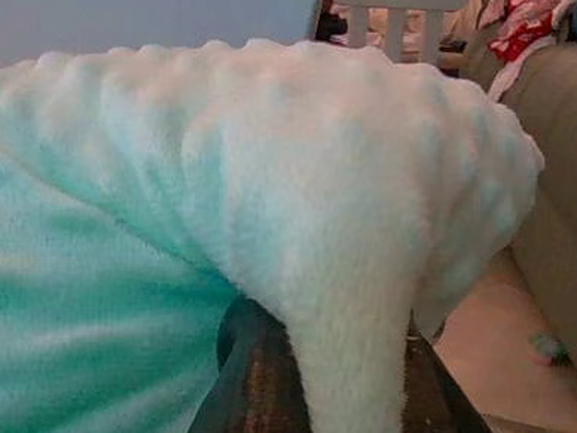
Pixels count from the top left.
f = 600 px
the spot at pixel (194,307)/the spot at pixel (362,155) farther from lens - the spot at pixel (194,307)
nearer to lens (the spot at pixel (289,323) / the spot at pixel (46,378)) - the spot at pixel (289,323)
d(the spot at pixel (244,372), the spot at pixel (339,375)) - 0.4 inches
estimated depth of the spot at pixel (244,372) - 2.6 inches
